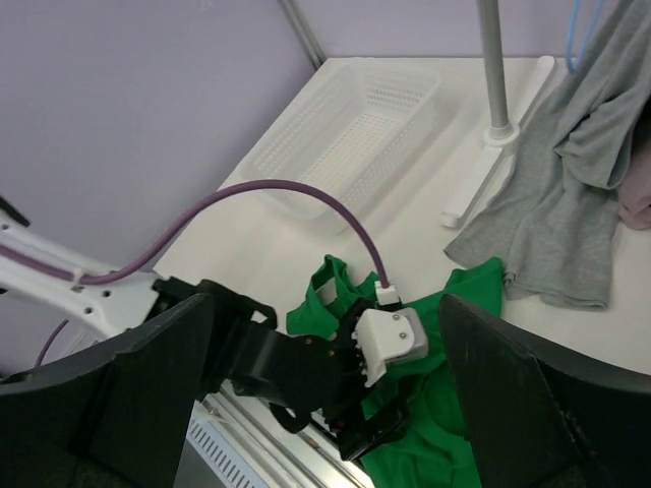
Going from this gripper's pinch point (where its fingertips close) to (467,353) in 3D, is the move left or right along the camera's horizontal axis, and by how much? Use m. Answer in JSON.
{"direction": "right", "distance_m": 0.043}

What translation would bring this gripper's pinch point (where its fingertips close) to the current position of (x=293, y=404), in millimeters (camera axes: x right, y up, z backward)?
(-25, -95, -142)

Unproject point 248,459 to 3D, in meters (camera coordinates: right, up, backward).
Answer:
(-0.111, -0.288, -0.540)

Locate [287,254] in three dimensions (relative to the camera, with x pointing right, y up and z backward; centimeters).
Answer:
(-7.6, -1.1, -71.9)

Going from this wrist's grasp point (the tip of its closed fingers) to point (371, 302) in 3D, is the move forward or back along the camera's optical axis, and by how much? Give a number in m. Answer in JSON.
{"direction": "forward", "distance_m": 0.278}

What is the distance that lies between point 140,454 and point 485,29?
56.2 cm

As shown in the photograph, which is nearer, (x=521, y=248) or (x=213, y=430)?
(x=521, y=248)

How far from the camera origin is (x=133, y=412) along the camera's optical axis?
8.9 cm

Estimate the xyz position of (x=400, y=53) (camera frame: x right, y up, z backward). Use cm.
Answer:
(16.3, 44.9, -91.1)

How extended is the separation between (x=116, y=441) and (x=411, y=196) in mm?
629

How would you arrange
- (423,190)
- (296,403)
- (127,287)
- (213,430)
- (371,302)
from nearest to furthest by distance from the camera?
1. (296,403)
2. (127,287)
3. (371,302)
4. (213,430)
5. (423,190)

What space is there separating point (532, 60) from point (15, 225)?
2.675 ft

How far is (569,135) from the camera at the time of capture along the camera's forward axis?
0.554m

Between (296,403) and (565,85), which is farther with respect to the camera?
(565,85)

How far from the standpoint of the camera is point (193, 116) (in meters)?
0.890

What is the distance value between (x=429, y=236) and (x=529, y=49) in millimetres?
425

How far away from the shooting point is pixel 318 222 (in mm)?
612

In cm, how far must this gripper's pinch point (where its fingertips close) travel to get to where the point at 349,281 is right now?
45.9

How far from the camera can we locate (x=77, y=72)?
2.323ft

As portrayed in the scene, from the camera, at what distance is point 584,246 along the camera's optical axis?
49.6cm

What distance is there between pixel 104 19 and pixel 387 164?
57.5cm

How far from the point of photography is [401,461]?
43.9cm

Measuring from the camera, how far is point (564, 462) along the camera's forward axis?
0.071 metres

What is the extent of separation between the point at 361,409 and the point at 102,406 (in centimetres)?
35.3

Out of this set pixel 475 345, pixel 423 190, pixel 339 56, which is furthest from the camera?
pixel 339 56

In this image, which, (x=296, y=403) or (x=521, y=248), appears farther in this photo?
(x=521, y=248)

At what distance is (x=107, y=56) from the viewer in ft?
2.402
